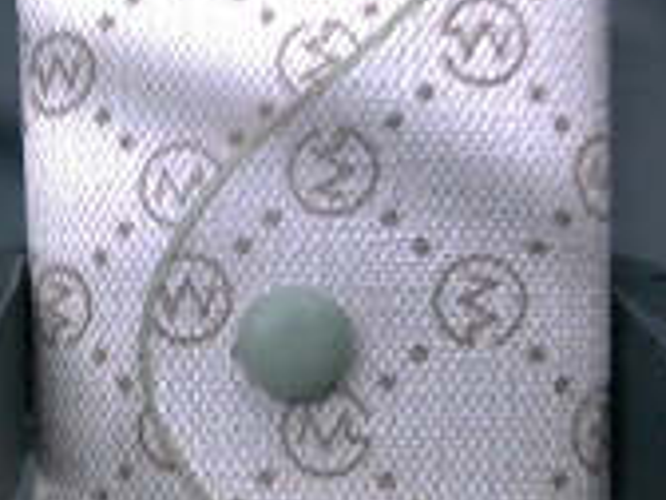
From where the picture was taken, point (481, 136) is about 0.079 metres away.
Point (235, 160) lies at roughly 0.080 metres from the camera.
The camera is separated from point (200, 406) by 0.080 metres.
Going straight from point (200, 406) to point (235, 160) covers 0.023 metres.
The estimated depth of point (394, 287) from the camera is 0.080 metres.
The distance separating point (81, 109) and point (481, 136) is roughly 0.038 metres.
